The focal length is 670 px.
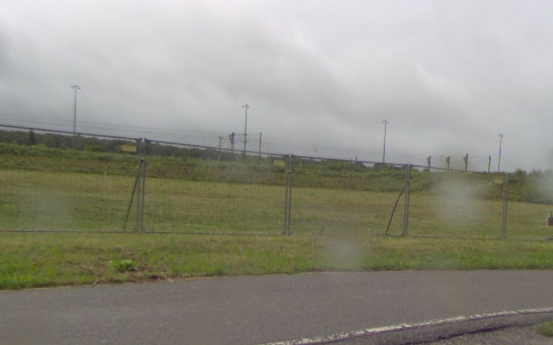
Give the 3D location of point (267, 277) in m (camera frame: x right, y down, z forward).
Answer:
(-0.10, 1.29, 8.59)

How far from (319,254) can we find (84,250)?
3.48 meters

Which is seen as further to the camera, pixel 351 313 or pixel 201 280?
pixel 201 280

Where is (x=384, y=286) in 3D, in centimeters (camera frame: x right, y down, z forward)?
(139, 142, 848)

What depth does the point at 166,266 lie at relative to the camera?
868 centimetres

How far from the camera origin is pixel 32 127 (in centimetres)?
1299

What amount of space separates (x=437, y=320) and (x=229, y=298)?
224 cm

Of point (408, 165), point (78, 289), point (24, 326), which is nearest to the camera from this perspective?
point (24, 326)

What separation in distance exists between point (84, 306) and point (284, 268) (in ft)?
11.0

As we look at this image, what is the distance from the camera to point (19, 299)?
6775mm

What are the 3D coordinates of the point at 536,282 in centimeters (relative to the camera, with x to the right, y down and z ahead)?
(397, 162, 978)

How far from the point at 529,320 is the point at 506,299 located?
0.97 meters

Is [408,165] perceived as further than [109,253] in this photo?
Yes

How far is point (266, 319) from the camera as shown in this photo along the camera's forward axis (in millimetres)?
6458

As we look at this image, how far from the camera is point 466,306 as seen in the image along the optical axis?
24.7 ft

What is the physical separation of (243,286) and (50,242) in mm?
3641

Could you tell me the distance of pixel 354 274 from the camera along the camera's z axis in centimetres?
934

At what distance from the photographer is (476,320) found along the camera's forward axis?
6.98m

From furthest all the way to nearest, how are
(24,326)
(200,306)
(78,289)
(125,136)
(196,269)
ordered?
1. (125,136)
2. (196,269)
3. (78,289)
4. (200,306)
5. (24,326)

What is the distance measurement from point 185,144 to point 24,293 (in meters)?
7.73

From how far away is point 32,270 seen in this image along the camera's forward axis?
799cm

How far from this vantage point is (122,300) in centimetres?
694

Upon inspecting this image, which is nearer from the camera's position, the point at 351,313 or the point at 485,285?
the point at 351,313
